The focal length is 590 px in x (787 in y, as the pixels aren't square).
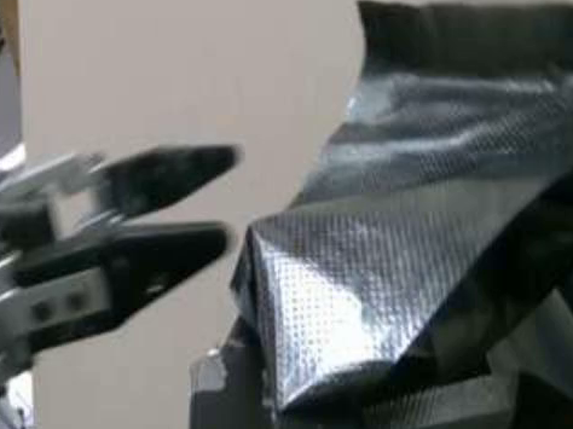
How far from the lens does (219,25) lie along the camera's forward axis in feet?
1.784

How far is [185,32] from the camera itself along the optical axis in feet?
1.878

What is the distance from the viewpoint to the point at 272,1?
1.659 feet

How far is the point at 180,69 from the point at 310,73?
15.6 centimetres

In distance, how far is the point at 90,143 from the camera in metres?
0.663

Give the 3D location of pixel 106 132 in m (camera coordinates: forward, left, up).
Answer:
(0.643, 0.200, 0.069)

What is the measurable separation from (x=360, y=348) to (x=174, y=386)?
452 mm

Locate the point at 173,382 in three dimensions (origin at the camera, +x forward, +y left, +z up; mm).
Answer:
(547, 109, -120)

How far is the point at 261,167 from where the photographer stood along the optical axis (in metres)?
0.497

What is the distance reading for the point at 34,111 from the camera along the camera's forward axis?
2.478 feet

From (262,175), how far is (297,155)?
3.7 centimetres

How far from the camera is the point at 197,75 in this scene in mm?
556

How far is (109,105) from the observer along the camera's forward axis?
0.644m

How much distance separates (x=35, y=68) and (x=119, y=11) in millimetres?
186

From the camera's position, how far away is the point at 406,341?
0.122 m

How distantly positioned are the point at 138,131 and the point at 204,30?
11.1 centimetres

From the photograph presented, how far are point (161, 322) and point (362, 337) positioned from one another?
463mm

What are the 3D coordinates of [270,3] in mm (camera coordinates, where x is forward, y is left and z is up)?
(507, 16, 132)
